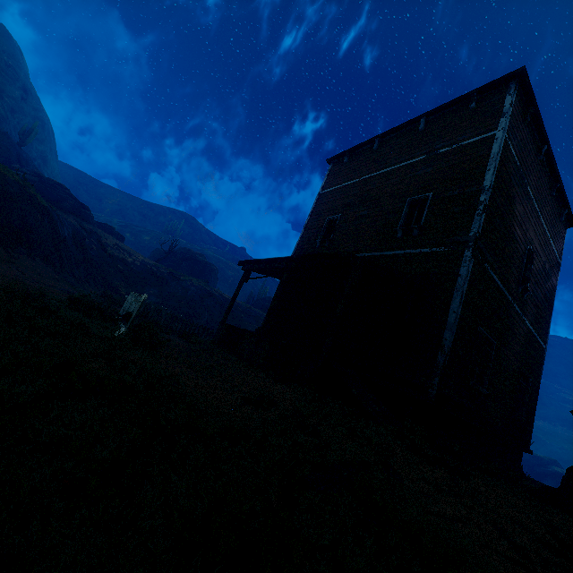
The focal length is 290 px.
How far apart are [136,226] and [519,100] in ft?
246

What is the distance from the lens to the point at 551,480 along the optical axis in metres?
40.7

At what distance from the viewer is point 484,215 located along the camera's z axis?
7.84 metres

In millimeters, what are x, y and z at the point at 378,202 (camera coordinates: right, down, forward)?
(3546, -3235, 11070)

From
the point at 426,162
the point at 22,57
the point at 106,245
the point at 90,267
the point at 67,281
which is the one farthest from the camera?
the point at 22,57

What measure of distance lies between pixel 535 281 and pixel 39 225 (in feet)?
80.4

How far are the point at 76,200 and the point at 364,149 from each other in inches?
1228

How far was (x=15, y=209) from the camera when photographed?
594 inches

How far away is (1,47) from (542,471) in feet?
367

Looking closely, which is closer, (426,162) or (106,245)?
(426,162)

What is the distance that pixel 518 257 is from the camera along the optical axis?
31.2ft

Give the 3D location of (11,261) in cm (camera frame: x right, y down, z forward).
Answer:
(-1185, -106, 1234)

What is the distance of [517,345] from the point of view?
32.1ft

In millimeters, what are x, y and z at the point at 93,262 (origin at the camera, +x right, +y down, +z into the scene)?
(-16173, -1989, 24016)

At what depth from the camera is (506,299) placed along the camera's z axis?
895cm

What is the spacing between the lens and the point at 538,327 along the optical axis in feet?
36.4

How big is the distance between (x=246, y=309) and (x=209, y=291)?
480cm

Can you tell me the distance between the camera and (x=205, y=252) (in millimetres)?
66500

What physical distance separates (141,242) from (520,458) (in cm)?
6835

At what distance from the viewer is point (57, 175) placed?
5984cm

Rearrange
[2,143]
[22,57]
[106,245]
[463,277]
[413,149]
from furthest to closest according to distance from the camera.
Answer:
[22,57], [2,143], [106,245], [413,149], [463,277]

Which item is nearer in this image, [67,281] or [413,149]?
[413,149]

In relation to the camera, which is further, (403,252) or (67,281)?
(67,281)
